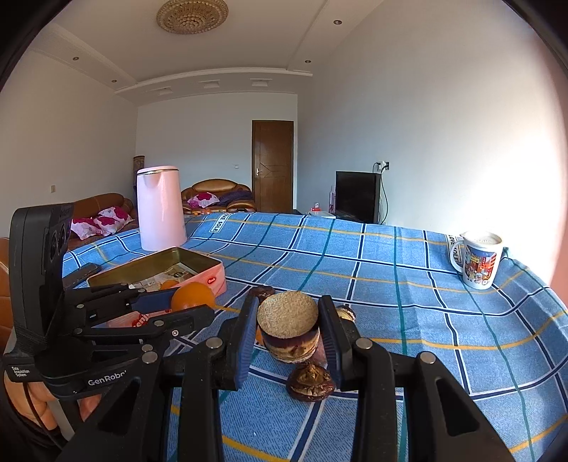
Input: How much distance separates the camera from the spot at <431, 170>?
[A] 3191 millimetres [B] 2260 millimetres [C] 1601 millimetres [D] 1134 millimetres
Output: D
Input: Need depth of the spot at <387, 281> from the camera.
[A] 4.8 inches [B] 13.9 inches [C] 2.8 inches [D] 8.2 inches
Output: B
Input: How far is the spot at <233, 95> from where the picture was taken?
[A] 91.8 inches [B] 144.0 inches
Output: B
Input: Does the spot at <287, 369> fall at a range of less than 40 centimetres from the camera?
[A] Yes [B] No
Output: A
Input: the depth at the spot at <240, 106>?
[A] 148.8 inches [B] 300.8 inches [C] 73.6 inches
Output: A
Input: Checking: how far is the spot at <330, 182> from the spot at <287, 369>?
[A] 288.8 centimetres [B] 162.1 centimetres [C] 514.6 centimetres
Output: A
